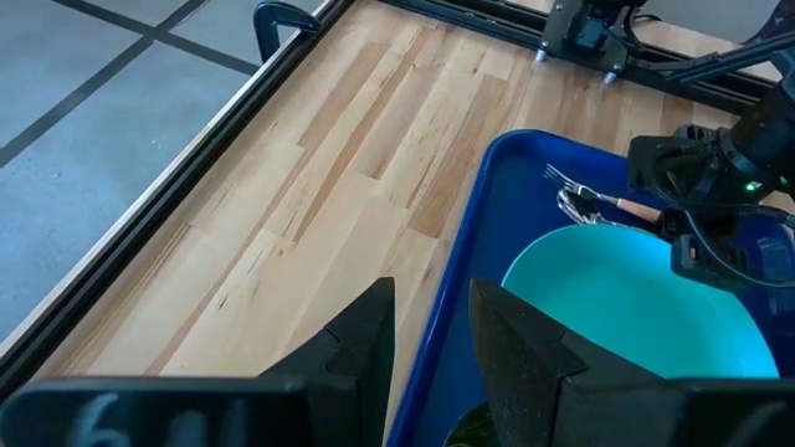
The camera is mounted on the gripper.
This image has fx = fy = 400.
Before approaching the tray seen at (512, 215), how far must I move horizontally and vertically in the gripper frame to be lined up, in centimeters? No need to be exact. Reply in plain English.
To center the tray seen at (512, 215) on the tool axis, the gripper moves 12 cm to the right and 9 cm down.

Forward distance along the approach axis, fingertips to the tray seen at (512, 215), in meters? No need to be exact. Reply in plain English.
The tray seen at (512, 215) lies ahead of the gripper tips, along the gripper axis, by 0.35 m.

